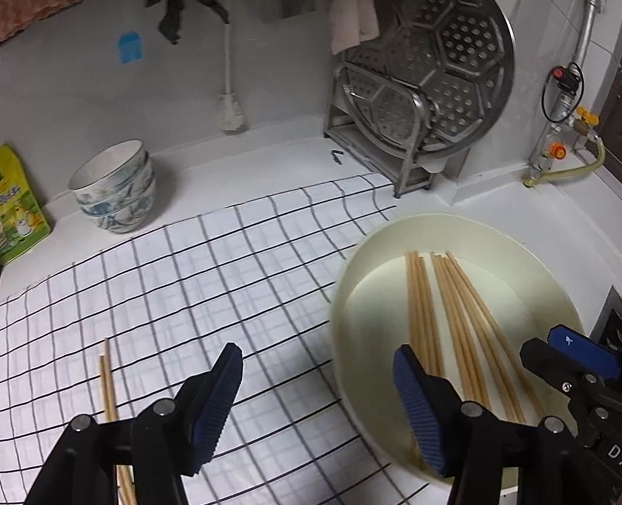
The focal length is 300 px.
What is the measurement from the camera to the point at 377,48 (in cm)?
38.2

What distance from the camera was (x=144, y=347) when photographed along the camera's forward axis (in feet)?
0.88

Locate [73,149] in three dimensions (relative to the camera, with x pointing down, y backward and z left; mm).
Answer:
(-165, -337, 366)

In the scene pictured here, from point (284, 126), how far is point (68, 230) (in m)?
0.42

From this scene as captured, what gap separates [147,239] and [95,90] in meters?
0.25

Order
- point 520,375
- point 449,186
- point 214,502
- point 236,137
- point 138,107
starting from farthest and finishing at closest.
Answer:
point 236,137 > point 449,186 > point 138,107 > point 520,375 > point 214,502

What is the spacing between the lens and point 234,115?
1.460 ft

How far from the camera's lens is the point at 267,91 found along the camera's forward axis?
458 millimetres

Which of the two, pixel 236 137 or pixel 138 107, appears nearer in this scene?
pixel 138 107

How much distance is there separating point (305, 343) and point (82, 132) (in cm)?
44.0

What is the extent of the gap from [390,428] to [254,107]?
1.632 feet

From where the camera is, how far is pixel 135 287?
31.0 cm

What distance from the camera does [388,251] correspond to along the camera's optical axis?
321 mm

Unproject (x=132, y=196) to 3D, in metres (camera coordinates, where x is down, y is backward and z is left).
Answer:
(-0.072, -0.323, 0.220)

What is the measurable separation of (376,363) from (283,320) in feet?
0.35

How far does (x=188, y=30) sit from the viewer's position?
12.40 inches

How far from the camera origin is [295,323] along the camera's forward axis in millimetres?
303

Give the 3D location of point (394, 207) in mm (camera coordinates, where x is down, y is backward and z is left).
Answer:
(-68, -435, -124)

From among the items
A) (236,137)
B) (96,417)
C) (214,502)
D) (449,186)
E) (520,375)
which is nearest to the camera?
(214,502)

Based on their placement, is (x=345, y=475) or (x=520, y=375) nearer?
(x=345, y=475)

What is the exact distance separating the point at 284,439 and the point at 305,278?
0.18m

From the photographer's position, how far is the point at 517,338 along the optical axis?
0.909 feet

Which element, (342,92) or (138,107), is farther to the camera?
(342,92)
